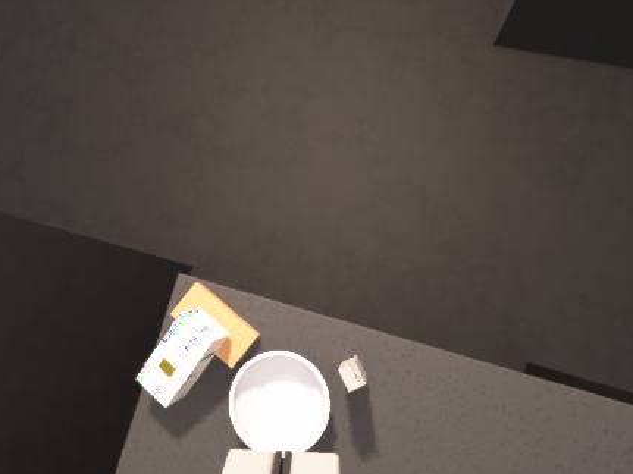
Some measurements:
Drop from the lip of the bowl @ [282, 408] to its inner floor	0.025 meters
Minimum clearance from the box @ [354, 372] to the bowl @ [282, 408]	0.020 meters
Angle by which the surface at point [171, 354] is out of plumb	78°
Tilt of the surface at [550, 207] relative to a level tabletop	0°
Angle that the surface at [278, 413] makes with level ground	2°
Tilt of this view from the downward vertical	13°
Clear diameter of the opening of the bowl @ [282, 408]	0.089 meters
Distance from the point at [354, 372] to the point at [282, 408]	0.104 meters
